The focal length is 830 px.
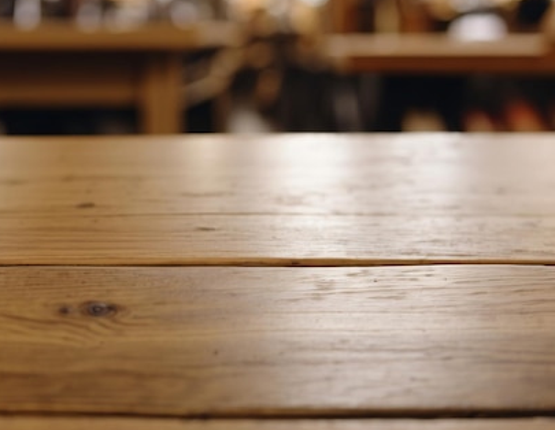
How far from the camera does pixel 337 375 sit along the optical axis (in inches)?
18.0

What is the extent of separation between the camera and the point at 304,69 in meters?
3.36

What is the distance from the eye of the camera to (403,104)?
2883 mm

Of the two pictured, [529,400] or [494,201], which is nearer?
[529,400]

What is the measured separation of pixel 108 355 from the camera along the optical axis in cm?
47

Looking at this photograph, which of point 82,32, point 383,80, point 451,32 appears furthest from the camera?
point 451,32

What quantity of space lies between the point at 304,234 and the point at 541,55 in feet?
5.67

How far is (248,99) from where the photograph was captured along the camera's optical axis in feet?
14.0

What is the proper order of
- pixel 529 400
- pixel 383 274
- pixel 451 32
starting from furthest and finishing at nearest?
1. pixel 451 32
2. pixel 383 274
3. pixel 529 400

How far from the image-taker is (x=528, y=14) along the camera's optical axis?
3823mm

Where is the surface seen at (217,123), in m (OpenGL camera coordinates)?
(-0.26, 0.39, -3.50)

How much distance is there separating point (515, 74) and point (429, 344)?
2053 mm

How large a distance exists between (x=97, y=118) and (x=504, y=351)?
3120mm

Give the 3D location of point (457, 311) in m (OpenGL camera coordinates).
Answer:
(0.11, -0.06, -0.53)

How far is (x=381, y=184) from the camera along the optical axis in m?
0.91

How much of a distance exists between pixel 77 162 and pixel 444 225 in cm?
52

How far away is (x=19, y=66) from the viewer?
217cm

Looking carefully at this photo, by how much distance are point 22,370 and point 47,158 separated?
26.5 inches

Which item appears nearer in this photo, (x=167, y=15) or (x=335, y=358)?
(x=335, y=358)

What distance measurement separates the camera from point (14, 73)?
2171 millimetres

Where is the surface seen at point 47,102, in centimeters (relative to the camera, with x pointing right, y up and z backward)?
(-62, 30, -222)

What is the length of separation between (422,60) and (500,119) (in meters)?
0.80

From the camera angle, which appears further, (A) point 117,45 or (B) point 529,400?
(A) point 117,45
